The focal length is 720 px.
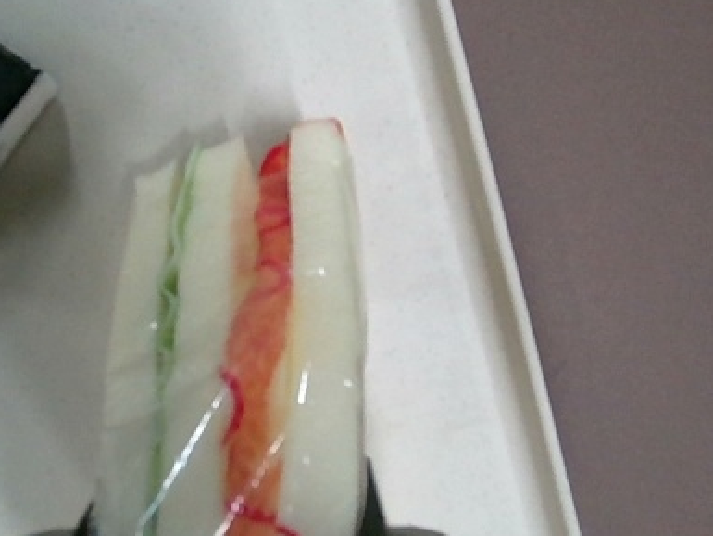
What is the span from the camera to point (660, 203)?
205 millimetres

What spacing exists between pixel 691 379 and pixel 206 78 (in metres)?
0.160

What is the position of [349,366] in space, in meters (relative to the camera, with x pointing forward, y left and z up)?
(0.126, 0.002, -0.017)

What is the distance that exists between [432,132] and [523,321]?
5.7cm

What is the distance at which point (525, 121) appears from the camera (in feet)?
0.633

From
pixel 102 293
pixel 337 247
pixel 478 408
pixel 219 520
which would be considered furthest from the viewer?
pixel 478 408

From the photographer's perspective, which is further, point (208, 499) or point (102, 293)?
point (102, 293)

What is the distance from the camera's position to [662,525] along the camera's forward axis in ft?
0.721

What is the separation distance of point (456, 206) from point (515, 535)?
0.095 m

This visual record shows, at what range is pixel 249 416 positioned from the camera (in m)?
0.117

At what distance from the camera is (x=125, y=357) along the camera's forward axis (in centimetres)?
12.6

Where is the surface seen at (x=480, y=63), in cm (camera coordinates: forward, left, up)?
(18.8, -3.2, 5.3)

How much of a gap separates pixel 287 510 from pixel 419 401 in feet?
0.285

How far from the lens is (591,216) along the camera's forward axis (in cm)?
20.1

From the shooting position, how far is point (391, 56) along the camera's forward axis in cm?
18.1

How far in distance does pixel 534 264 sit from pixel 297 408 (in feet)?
0.333

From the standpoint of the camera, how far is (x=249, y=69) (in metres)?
0.174

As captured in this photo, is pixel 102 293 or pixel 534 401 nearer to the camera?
pixel 102 293

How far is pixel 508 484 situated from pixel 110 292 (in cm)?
12.1

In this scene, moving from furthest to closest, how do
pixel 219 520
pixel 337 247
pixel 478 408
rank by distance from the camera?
pixel 478 408 → pixel 337 247 → pixel 219 520

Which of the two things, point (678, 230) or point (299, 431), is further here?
point (678, 230)

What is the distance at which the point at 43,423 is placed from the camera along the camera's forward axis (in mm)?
175

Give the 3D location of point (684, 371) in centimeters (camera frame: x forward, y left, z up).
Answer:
(21.4, -9.4, -3.0)
